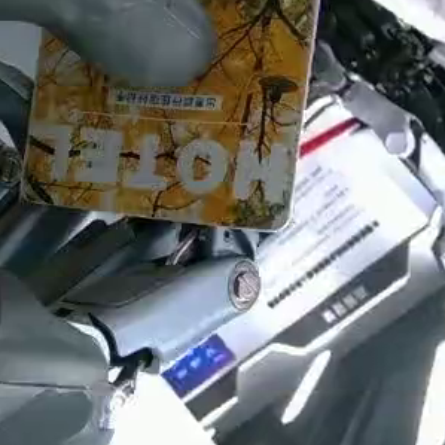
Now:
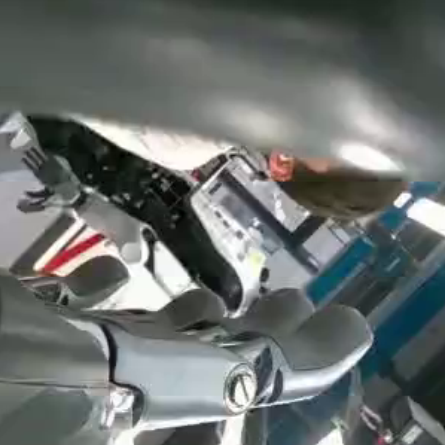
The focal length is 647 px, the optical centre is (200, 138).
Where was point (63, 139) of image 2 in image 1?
[330, 24]
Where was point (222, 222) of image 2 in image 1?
out of view
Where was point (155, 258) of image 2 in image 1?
[421, 150]
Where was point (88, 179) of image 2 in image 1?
[353, 66]
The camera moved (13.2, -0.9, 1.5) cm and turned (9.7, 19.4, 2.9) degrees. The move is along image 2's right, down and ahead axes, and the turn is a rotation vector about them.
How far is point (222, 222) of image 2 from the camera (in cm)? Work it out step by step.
In image 1: out of view, so can't triangulate
Estimated depth ≈ 222.0 cm
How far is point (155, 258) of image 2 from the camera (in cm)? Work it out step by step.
In image 1: (421, 150)
Lens distortion: small
Without the rotation = (421, 150) rotated by (-9.7, -19.4, -2.9) degrees = (198, 253)
Shift in x = 198 - 155 = 43 px
Pixels from centre = 198 - 200 = -2 px
Depth = (focal length * move right - pixels from centre * move ahead) / shift = (647 * 13.2 - (-2) * 1.5) / 43 = (8540.4 - (-3)) / 43 = 8543.4 / 43 = 198.7 cm
